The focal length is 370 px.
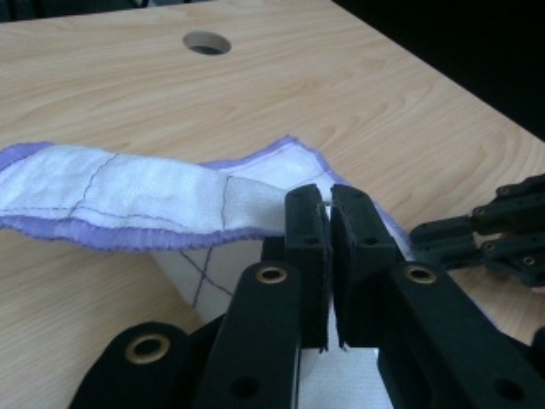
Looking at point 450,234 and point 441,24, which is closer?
point 450,234

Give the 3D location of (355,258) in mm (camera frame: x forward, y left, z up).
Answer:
(77, -18, -11)

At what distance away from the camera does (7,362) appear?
0.564 ft

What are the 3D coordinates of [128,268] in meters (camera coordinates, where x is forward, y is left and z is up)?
(0.212, 0.081, -0.036)

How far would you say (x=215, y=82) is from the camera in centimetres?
34.4

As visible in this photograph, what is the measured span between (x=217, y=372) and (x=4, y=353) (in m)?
0.175

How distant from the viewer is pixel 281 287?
6.9cm

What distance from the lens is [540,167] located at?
1.201 feet

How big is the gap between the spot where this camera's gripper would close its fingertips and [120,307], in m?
0.136

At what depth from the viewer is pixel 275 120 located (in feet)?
1.070

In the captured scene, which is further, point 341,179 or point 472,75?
point 472,75

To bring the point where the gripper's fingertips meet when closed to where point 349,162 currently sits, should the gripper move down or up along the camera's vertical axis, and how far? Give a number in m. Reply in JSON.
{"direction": "up", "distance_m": 0.042}

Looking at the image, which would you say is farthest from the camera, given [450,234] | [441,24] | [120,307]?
[441,24]

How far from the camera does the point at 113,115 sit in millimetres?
289

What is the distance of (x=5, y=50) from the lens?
1.030 ft

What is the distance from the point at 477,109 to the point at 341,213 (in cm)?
40.9

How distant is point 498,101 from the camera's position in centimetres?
55.0

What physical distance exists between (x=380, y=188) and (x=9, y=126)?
275 millimetres

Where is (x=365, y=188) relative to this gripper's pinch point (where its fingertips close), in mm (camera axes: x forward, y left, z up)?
(181, -59, 19)

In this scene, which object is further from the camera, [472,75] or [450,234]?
[472,75]

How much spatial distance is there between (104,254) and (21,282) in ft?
0.134

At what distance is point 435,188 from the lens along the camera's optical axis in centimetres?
31.2

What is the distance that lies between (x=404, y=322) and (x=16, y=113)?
30.5 centimetres

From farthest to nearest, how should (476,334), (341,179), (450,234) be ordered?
(341,179)
(450,234)
(476,334)

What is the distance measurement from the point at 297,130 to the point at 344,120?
55 mm

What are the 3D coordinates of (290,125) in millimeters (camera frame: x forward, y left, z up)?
(326, -16, 70)

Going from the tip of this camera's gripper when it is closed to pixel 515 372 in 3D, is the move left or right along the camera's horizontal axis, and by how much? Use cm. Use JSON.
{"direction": "right", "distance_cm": 1.7}
